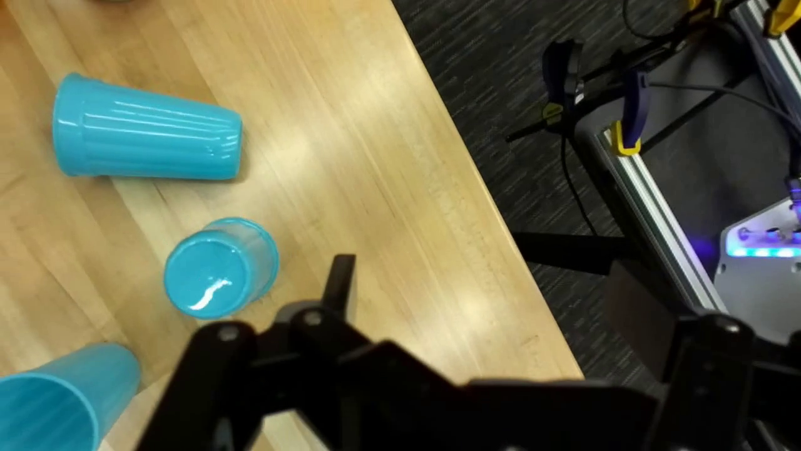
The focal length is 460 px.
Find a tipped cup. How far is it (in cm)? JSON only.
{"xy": [149, 128], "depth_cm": 33.3}
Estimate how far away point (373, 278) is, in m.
0.431
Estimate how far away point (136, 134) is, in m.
0.329
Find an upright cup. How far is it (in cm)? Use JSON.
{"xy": [94, 391], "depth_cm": 27.8}
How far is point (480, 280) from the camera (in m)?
0.452
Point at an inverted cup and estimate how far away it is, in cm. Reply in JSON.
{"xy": [219, 269], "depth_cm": 28.8}
